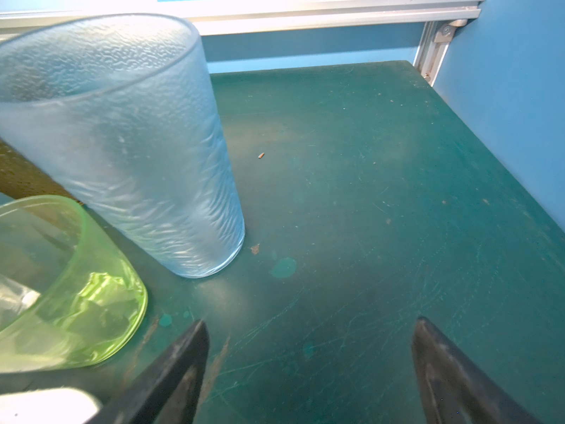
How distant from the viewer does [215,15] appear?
297 millimetres

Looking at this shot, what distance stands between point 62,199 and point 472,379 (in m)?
0.194

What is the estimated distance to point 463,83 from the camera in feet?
1.030

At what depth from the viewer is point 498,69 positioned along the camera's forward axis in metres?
0.258

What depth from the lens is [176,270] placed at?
7.11 inches

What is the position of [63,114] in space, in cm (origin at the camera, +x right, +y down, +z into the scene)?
(-6.9, -2.9, 8.1)

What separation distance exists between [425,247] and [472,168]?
120mm

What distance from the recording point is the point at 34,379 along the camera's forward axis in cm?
16.1

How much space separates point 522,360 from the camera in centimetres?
14.1

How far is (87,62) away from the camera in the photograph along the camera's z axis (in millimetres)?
119

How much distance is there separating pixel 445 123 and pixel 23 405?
1.404 feet

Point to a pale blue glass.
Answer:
(130,147)

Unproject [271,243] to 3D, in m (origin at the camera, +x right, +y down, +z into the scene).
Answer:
(-0.008, 0.024, 0.201)

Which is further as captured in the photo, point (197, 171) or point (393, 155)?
point (393, 155)

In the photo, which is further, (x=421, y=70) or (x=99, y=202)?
(x=421, y=70)

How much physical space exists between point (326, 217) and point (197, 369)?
0.483 feet

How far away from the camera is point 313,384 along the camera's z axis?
145 millimetres
